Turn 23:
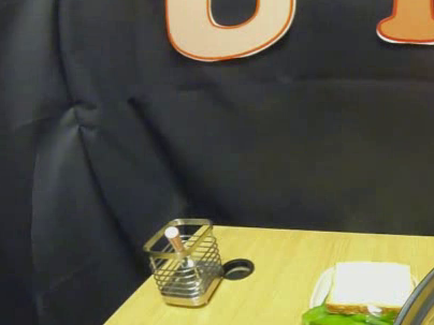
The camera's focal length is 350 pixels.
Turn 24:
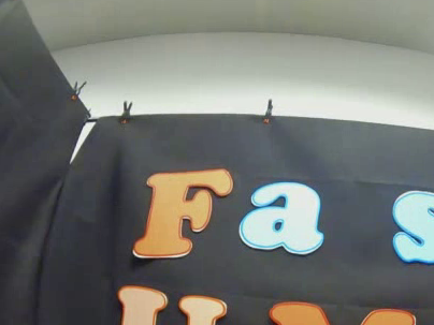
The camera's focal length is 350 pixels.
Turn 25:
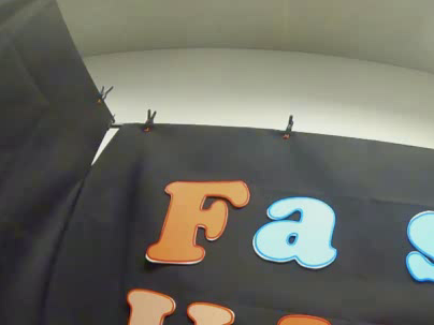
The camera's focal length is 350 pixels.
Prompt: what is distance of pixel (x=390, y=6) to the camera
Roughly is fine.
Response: That's 1.76m.

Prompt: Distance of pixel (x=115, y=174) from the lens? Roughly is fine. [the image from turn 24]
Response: Somewhere near 1.12m.

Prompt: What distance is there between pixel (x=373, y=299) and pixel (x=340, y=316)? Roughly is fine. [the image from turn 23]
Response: approx 0.04m

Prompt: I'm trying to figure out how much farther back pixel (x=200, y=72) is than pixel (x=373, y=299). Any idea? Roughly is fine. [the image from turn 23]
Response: Approximately 0.32m.

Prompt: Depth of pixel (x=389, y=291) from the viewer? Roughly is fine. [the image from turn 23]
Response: Around 0.33m.

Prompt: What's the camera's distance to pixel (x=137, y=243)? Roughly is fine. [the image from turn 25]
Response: Roughly 0.97m.

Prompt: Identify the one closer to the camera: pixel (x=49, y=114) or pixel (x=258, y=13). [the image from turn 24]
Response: Pixel (x=49, y=114) is closer.

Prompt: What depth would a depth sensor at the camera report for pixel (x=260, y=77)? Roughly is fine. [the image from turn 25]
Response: Around 2.16m.

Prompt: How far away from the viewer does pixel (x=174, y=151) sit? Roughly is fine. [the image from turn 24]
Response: It's 1.11m away.

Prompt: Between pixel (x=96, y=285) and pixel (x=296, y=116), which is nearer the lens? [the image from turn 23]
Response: Pixel (x=296, y=116) is closest.

